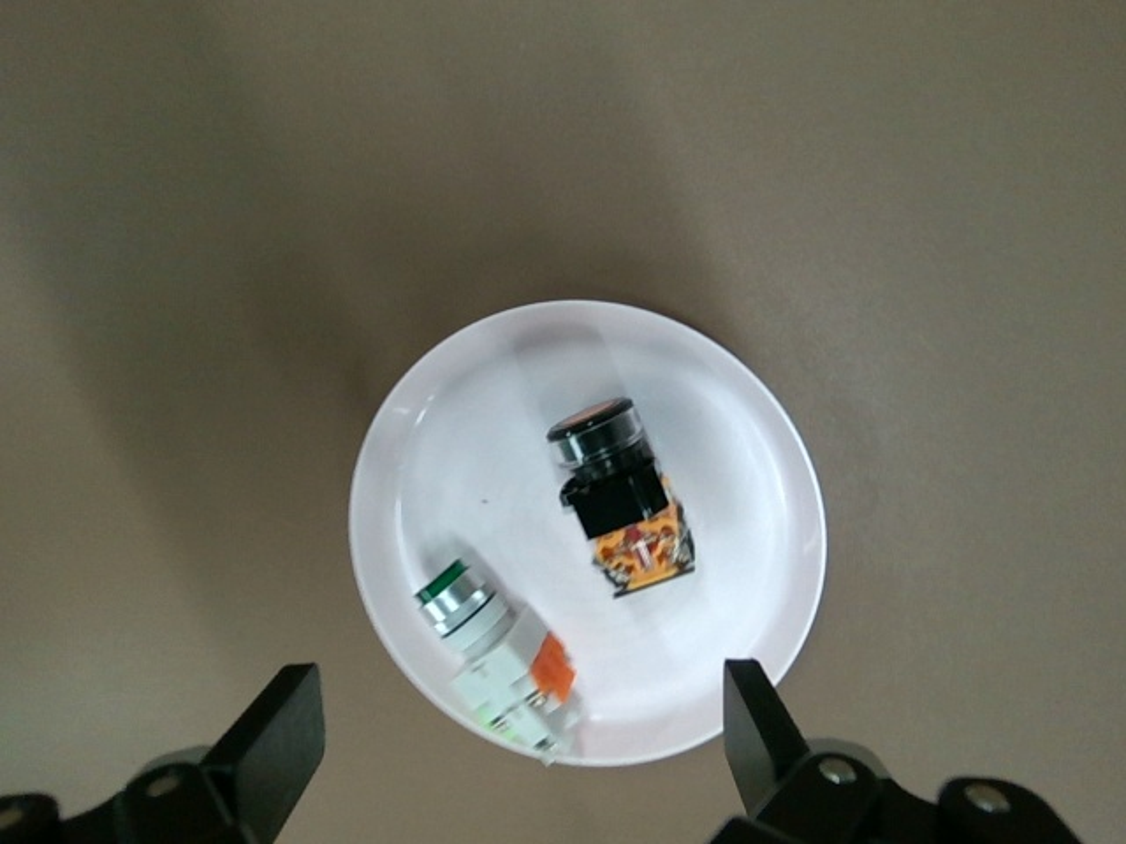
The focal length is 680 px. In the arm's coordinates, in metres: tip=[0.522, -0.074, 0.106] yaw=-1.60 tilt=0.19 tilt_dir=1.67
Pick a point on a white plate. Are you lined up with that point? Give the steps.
White plate: pixel (460, 479)
Spot straight below the gripper: (580, 551)
Error right in the picture ≈ -0.053 m
Error up in the picture ≈ 0.021 m
Picture right, in the arm's axes = (cos(yaw), sin(yaw)) = (cos(-1.60), sin(-1.60)) = (-0.029, -1.000)
Picture up, in the arm's axes = (-sin(yaw), cos(yaw)) = (1.000, -0.029)
Move = error right × picture right + error up × picture up = -0.053 × (-0.029, -1.000) + 0.021 × (1.000, -0.029) = (0.023, 0.052) m
Goal = tip + move = (0.522, -0.074) + (0.023, 0.052) = (0.545, -0.022) m
Length of the move = √(0.023² + 0.052²) = 0.057 m
Lined up (within 0.02 m)? 0.057 ≥ 0.02, so no
